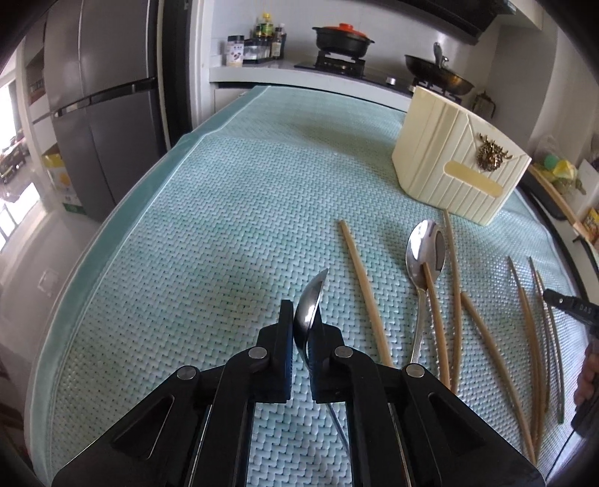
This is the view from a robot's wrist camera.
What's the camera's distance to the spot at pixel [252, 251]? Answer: 174 mm
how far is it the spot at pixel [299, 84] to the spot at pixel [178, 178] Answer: 522 mm
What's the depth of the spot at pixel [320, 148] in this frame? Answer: 301 mm
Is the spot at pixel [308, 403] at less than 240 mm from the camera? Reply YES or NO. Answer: YES
